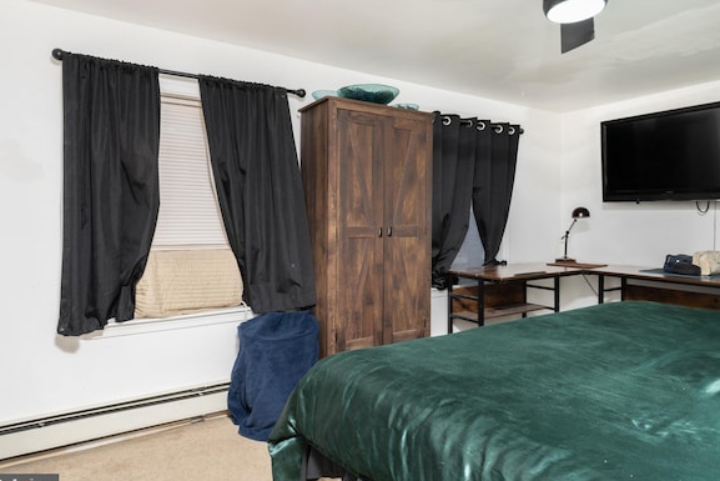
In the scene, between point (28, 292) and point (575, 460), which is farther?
point (28, 292)

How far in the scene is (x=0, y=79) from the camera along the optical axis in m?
2.53

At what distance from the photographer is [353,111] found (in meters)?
3.13

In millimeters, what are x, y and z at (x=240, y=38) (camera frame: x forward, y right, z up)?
(3056, -774, 1311)

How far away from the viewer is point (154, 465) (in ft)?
8.16

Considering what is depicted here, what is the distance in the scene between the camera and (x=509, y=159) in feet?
14.5

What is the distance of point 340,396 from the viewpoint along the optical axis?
149 cm

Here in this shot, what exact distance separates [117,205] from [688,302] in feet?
14.3

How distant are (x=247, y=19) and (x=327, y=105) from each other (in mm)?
684

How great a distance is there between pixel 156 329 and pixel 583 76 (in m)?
3.68

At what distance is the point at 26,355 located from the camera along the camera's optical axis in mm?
2629

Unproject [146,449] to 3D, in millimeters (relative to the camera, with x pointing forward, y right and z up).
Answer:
(2663, -1186, -1159)

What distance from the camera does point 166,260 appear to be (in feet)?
9.68

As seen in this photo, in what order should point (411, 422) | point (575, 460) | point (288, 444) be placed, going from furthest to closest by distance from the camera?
point (288, 444)
point (411, 422)
point (575, 460)

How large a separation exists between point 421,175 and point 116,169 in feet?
6.54

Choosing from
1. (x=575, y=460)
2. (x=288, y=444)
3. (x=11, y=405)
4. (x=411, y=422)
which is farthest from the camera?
(x=11, y=405)

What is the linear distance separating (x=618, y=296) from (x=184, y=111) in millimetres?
4115

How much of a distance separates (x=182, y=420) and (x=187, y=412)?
0.05 meters

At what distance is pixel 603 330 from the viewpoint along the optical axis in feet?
6.47

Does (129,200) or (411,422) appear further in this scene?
(129,200)

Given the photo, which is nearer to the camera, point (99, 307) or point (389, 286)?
point (99, 307)

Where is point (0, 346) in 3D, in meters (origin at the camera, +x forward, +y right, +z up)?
(2.57, -1.92, -0.57)

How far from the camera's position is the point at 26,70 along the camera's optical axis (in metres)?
2.60
